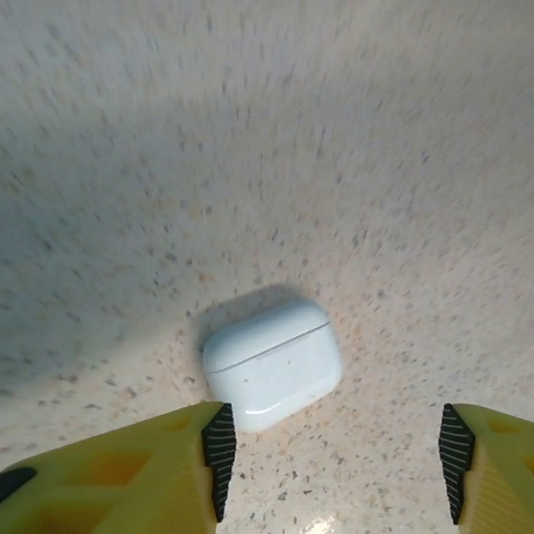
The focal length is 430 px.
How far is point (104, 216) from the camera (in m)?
0.174
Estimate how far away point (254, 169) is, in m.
0.215
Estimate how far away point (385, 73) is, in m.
0.282
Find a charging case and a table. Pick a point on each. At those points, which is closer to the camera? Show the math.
Charging case: at (274, 361), depth: about 17.6 cm
Table: at (443, 156), depth: about 29.4 cm
Compare the depths: 17.6 < 29.4
Answer: charging case
